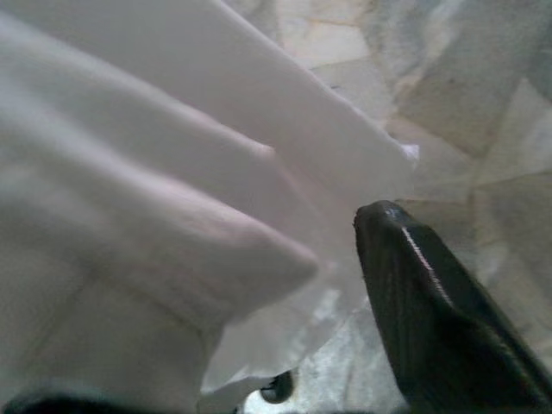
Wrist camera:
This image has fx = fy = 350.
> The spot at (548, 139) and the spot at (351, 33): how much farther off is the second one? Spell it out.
Six inches
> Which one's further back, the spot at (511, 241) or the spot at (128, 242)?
The spot at (511, 241)
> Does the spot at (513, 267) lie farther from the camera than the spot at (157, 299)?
Yes
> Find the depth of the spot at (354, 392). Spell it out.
Twenty-three inches
